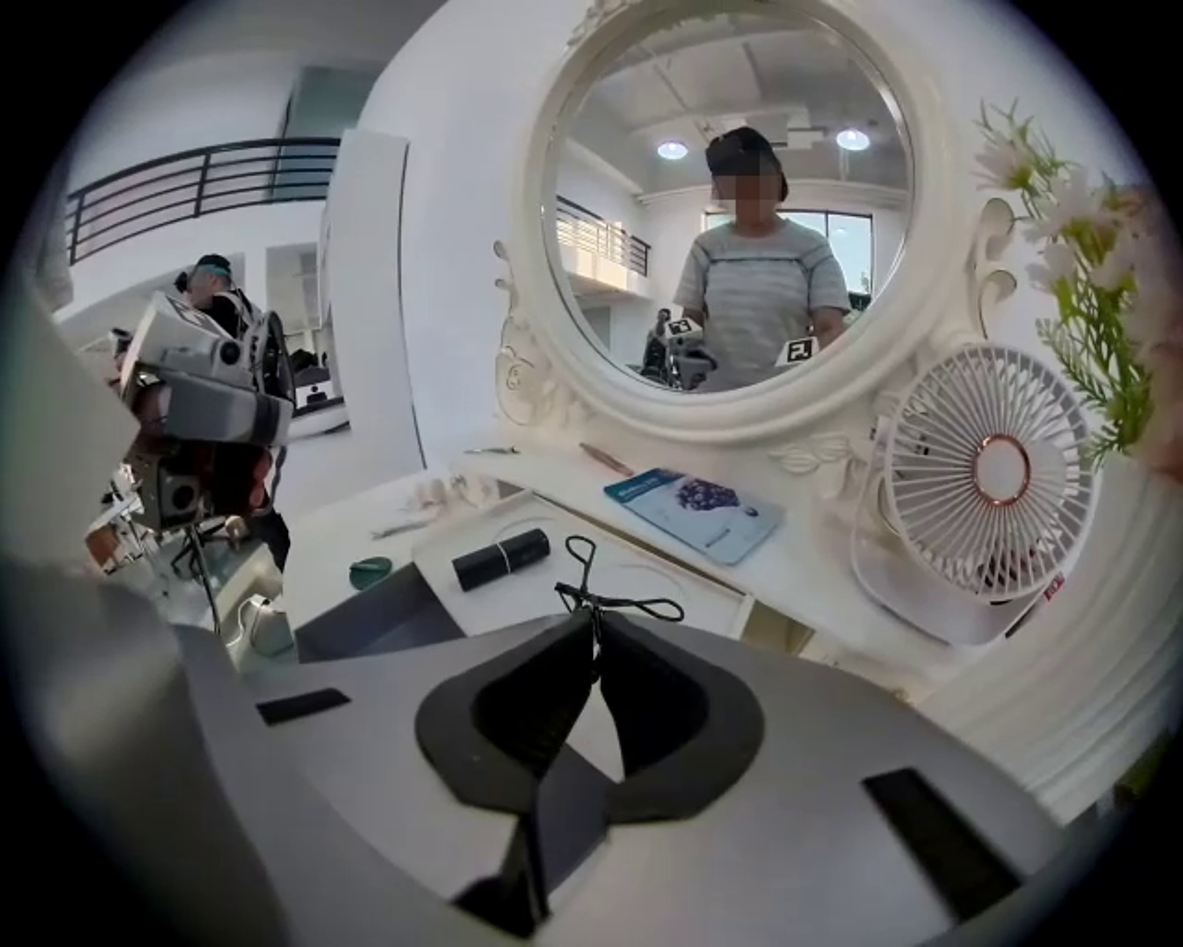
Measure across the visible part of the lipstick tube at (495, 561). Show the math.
Actual size ≈ 7.4 cm
Edge pixels: (456, 576), (548, 542)
Apparent size = √((548 − 456)² + (576 − 542)²) = 98 px
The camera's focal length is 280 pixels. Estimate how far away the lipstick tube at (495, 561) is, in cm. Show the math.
Depth = focal length × actual size / apparent size = 280 × 7.4 / 98 = 21.1 cm
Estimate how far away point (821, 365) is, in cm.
18.6
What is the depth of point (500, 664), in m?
0.064
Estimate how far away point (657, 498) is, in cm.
26.8
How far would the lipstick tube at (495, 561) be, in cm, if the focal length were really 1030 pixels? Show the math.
Depth = focal length × actual size / apparent size = 1030 × 7.4 / 98 = 77.8 cm
